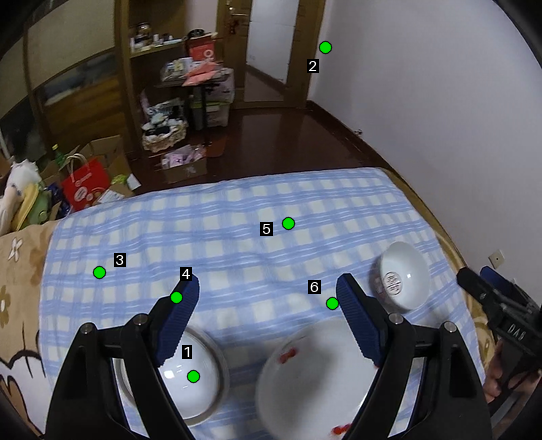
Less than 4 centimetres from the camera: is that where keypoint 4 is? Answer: no
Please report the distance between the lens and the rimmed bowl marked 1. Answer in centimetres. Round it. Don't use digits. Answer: seventeen centimetres
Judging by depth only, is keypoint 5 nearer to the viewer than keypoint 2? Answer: yes
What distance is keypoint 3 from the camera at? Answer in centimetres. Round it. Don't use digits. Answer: twenty-seven centimetres
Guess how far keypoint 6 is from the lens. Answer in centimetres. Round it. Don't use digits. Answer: twenty-eight centimetres
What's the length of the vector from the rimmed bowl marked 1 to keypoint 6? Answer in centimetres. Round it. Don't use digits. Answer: twenty-one centimetres
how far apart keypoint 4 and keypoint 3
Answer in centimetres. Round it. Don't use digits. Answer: thirty-two centimetres
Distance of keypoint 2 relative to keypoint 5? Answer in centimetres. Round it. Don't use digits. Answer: two hundred centimetres
